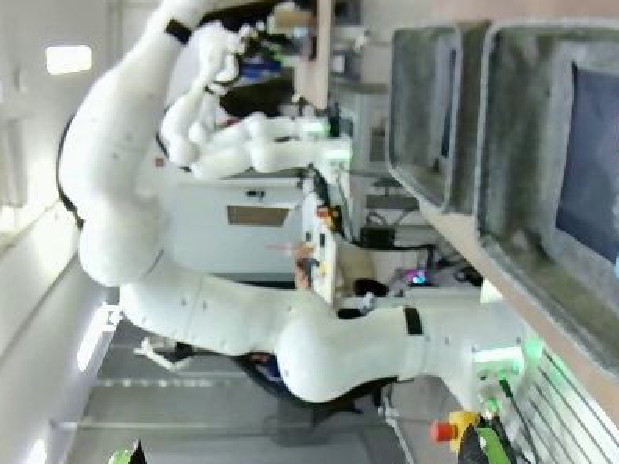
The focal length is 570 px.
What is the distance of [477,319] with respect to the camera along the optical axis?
87.9 cm

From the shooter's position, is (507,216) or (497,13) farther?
(497,13)

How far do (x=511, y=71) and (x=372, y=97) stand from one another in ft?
5.690

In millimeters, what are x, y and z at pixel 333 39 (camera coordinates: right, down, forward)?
(100, -769, 2198)

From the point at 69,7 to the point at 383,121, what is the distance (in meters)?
3.092

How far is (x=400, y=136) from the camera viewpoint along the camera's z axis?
0.875m

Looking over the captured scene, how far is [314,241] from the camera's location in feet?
8.825

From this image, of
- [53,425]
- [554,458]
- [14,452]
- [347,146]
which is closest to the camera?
[554,458]

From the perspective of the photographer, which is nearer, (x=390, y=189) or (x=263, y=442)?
(x=390, y=189)

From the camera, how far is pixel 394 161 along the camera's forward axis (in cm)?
88.4

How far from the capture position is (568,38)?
46.0 cm

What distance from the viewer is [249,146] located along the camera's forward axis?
86.59 inches

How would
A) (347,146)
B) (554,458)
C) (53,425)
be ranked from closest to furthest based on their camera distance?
(554,458) < (347,146) < (53,425)

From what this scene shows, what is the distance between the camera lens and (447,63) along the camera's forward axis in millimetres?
813

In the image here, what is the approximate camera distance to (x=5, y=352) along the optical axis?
2767 mm

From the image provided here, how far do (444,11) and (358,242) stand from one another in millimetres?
1507

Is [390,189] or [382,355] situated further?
[390,189]

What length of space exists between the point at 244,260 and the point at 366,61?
8.787 feet

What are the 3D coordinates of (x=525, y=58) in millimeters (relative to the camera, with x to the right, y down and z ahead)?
(205, -169, 503)

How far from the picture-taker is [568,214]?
503 millimetres

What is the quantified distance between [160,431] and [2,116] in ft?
7.742

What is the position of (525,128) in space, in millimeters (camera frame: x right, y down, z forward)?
(211, -105, 530)

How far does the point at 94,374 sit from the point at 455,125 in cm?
410.6
